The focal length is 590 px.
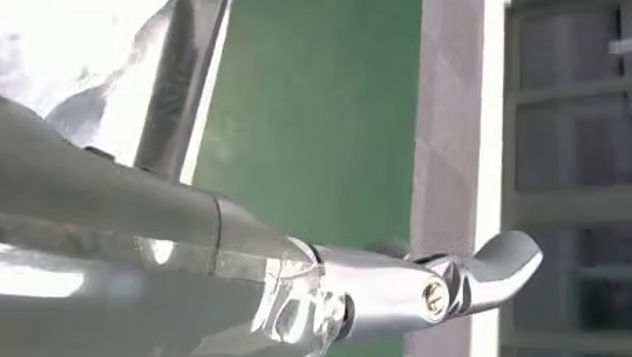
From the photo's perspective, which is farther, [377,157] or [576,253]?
[576,253]

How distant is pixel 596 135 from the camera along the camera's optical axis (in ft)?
8.44

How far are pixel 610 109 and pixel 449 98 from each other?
86.4 cm

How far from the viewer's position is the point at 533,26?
9.426 feet

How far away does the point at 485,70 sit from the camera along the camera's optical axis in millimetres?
2582

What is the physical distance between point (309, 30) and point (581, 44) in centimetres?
259.3

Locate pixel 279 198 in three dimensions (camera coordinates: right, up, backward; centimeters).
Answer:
(-2.8, -1.5, -48.8)

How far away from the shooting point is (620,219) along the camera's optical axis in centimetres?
234.7

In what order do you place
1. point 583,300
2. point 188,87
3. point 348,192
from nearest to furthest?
point 188,87
point 348,192
point 583,300

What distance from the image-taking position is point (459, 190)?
229.8 cm

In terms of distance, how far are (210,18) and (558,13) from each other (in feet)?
9.42

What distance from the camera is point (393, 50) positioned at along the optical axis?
0.64 m

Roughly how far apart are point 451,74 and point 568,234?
0.89 metres

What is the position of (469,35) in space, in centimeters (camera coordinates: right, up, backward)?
(67.0, 62.7, -248.7)

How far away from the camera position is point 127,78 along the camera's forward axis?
0.28 metres

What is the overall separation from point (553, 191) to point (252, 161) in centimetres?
234.0

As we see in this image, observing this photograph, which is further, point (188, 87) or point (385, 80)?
point (385, 80)

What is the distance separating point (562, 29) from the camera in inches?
109.88

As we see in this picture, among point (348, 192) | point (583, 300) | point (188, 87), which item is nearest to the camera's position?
point (188, 87)

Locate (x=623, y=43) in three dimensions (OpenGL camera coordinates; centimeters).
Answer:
(145.4, 63.7, -260.5)

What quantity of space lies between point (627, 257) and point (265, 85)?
91.31 inches

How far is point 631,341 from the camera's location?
7.303 ft
